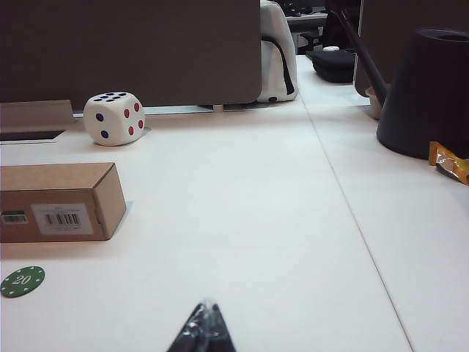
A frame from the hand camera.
Q: how much left or right till im lined up with the box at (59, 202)
Measure in centimeters.
A: 18.4 cm left.
Q: Do I correct left or right to get aligned with the green chip?
A: Left.
Q: gripper pushed 9 cm where it points... still short of the green chip?
A: Yes.
Q: Guess how far the box is from the lens. Measure in centimeters.
A: 35.2 cm.
